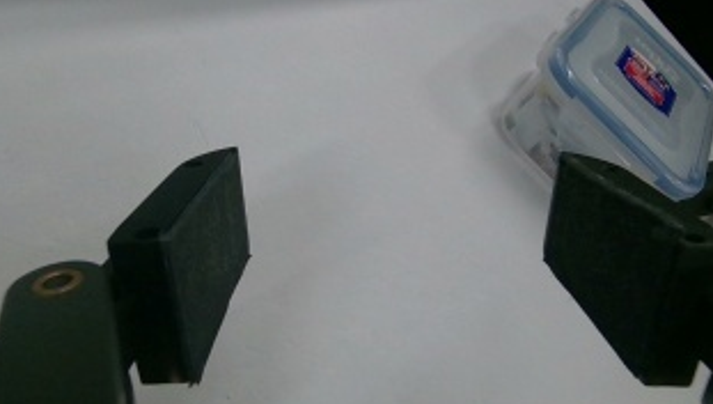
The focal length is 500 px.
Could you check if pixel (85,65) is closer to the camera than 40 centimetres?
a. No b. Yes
b.
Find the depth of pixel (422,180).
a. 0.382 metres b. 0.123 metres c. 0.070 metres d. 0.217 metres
d.
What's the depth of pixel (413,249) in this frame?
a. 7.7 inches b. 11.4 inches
a.
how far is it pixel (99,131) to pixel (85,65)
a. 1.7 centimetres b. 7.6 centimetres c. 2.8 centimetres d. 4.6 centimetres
c.
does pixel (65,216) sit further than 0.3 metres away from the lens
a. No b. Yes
a.
